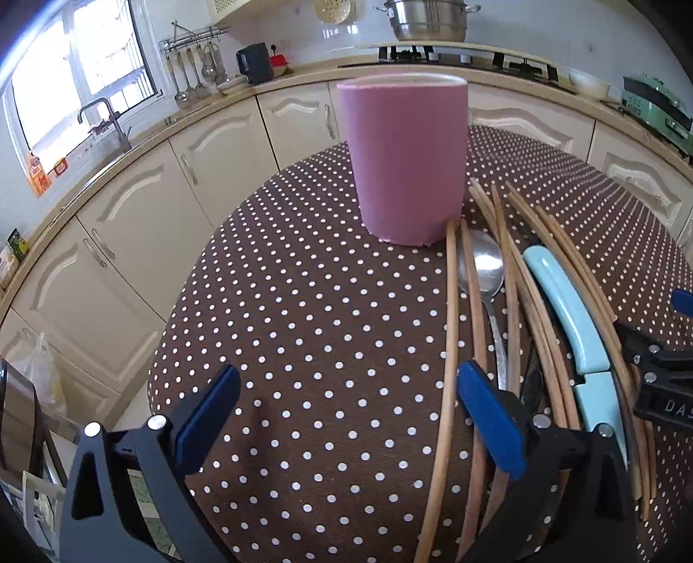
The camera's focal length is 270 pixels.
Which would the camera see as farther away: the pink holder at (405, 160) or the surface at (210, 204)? The surface at (210, 204) lies farther out.
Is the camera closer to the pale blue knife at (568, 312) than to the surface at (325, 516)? No
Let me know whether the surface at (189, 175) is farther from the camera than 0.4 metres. Yes
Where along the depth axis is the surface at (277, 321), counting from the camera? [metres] I'd say 0.155 metres.
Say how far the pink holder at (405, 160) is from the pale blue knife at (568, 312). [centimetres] Straight line: 12.9 centimetres.
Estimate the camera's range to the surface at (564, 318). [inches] About 4.5 inches from the camera.
